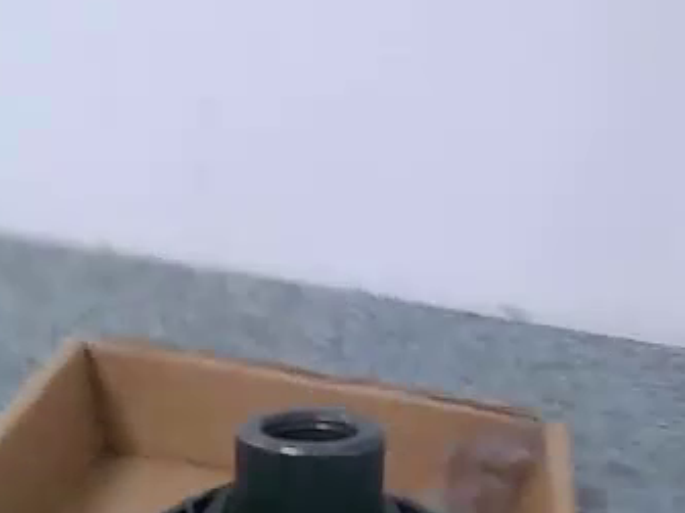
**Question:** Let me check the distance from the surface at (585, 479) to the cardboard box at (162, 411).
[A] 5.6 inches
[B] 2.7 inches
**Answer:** [A]

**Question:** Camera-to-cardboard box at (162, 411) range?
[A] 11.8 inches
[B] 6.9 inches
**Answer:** [A]

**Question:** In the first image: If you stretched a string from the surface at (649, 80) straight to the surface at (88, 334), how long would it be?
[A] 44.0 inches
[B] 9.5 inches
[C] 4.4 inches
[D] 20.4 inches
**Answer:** [B]

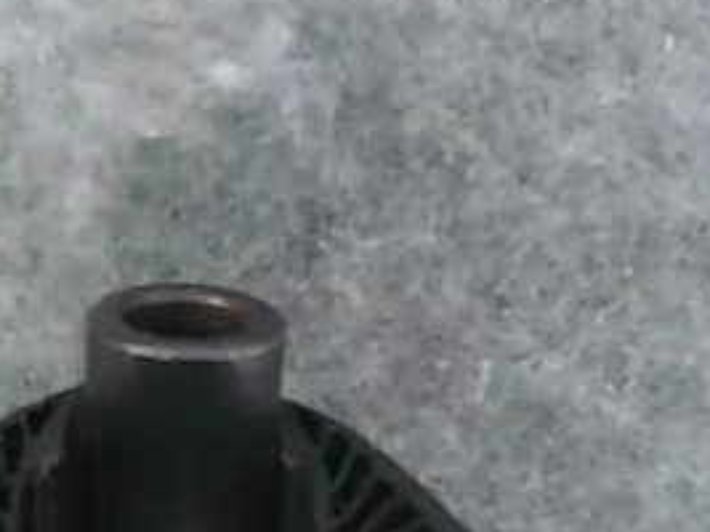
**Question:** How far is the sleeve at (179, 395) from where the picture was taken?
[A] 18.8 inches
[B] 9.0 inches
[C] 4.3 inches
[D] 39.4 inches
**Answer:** [C]

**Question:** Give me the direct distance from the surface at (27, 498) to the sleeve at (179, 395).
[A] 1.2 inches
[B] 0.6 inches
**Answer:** [B]

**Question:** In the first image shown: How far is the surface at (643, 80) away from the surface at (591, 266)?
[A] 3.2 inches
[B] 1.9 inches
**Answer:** [A]

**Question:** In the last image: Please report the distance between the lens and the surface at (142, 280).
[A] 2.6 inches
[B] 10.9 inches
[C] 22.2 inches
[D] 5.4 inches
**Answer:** [D]

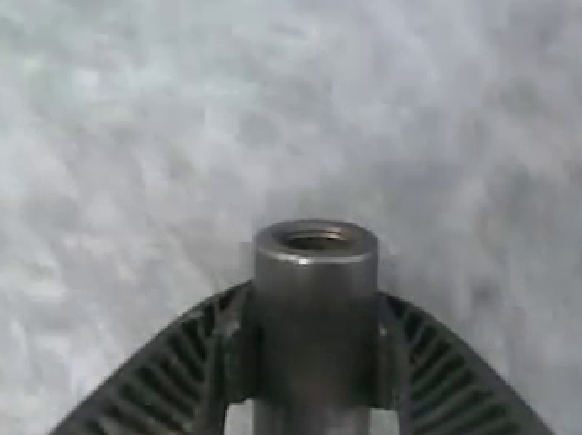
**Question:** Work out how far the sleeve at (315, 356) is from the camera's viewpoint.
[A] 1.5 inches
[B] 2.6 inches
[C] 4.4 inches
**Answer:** [C]

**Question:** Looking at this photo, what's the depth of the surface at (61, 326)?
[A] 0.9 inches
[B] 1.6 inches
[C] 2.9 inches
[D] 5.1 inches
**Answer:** [D]

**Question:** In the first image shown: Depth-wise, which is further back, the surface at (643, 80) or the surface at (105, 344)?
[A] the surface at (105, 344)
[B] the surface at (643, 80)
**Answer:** [B]

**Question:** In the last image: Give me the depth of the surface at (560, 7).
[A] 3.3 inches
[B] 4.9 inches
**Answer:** [B]

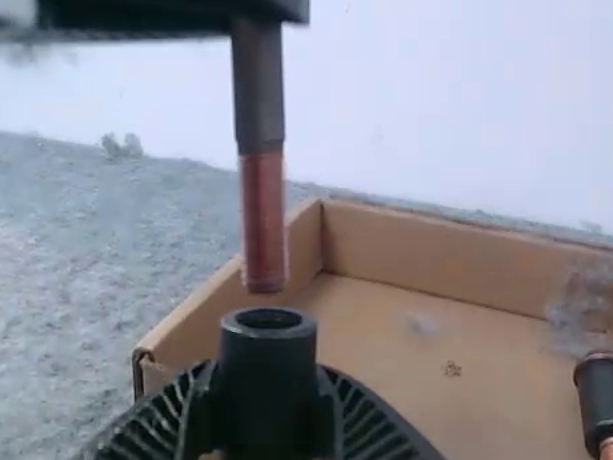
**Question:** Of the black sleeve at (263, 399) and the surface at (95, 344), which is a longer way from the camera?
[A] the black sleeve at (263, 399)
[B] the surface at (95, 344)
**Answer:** [B]

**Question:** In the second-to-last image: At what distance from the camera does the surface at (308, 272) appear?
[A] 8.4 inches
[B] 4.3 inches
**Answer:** [B]

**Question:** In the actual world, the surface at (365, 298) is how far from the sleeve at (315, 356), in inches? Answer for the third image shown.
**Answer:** 0.4 inches

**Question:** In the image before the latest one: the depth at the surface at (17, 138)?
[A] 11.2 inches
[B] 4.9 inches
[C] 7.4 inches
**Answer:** [B]

